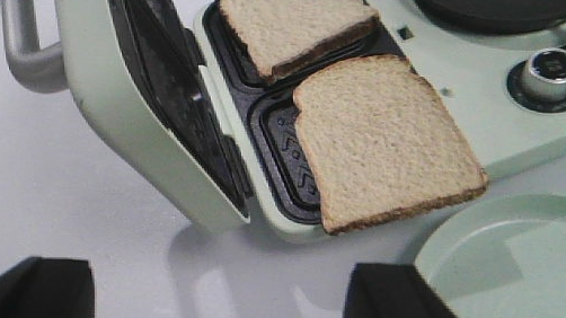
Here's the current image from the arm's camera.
If this photo were flipped top-to-bottom, on which side of centre would the silver handle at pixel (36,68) be: left or right? Answer: Left.
Ignoring the half of the frame that the silver handle is missing from, which half remains to look at, left or right? Answer: Left.
